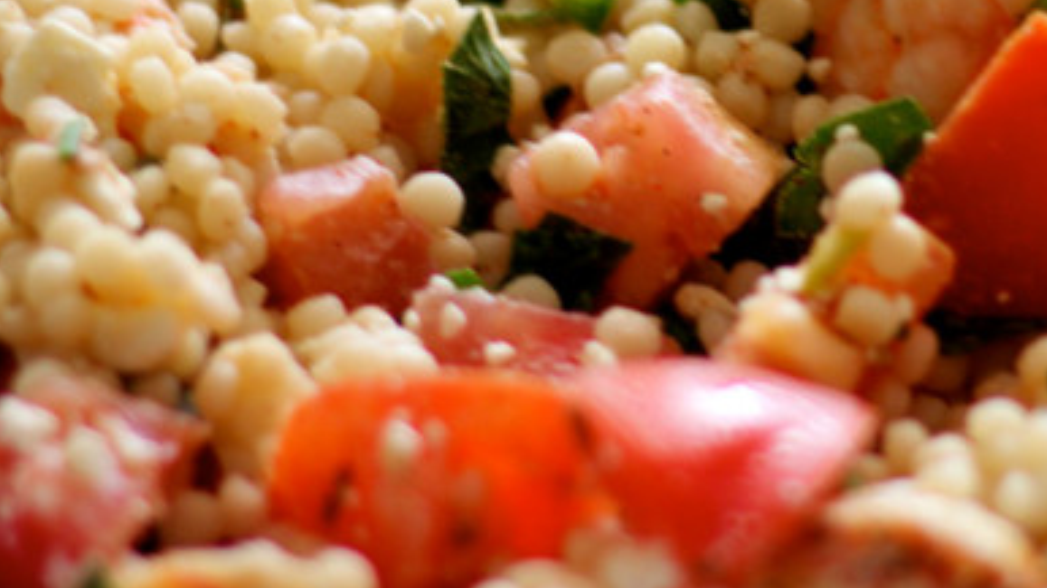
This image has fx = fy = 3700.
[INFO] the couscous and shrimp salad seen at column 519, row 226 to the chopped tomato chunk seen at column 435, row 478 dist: 3.4 centimetres
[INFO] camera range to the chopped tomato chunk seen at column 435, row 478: 24.9 centimetres
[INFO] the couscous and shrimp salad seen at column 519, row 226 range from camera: 27.9 centimetres
